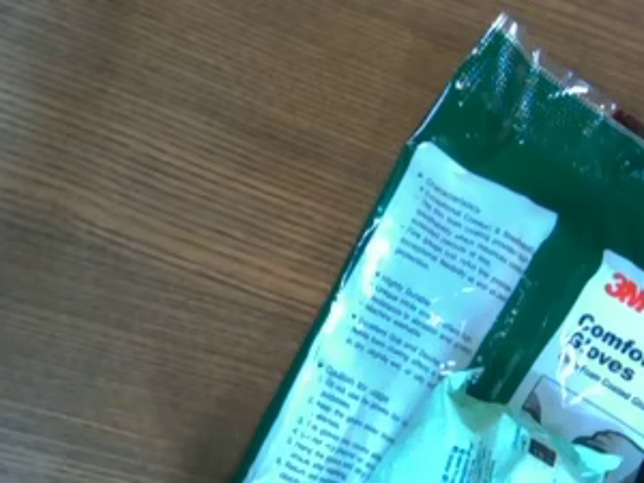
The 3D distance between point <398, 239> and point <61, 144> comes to 0.111m.
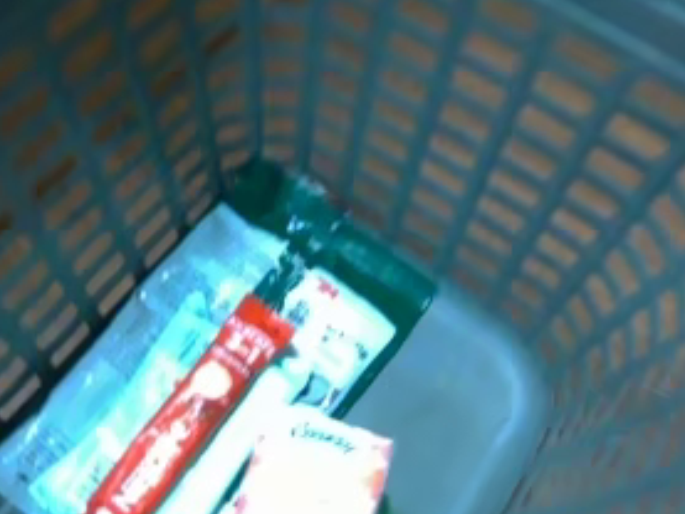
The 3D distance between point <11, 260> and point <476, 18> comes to 0.217m.
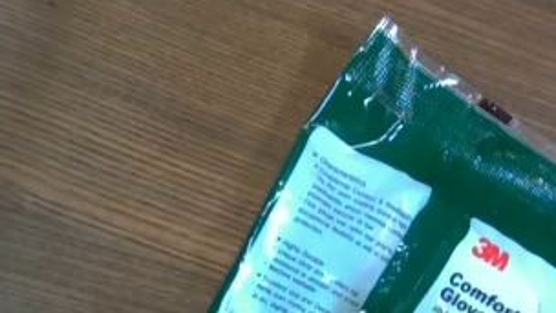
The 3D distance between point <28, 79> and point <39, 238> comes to 0.060m.
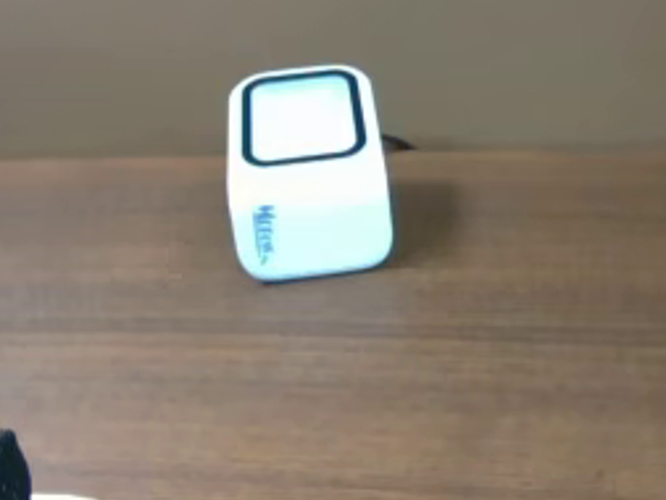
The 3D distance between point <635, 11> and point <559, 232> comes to 0.167m.
